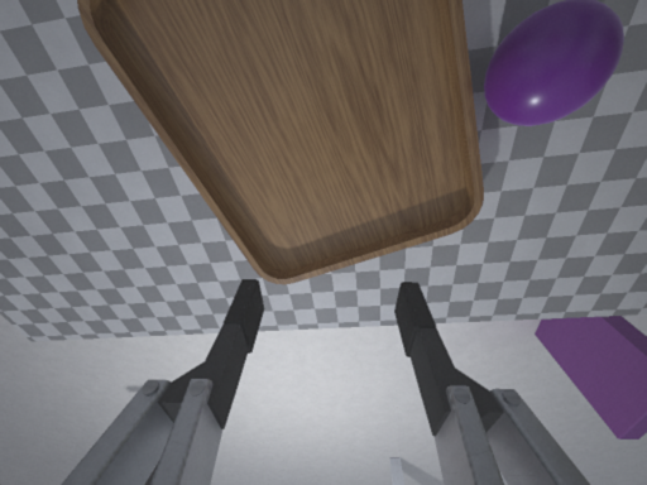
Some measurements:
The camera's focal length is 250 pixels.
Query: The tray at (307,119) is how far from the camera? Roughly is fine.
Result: 0.18 m.
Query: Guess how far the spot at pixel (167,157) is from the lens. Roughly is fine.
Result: 0.20 m.
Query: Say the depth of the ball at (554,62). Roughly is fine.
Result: 0.12 m.
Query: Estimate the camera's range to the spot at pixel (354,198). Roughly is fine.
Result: 0.21 m.
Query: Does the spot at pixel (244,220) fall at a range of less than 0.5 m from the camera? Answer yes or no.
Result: Yes.
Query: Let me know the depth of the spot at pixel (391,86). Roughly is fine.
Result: 0.17 m.
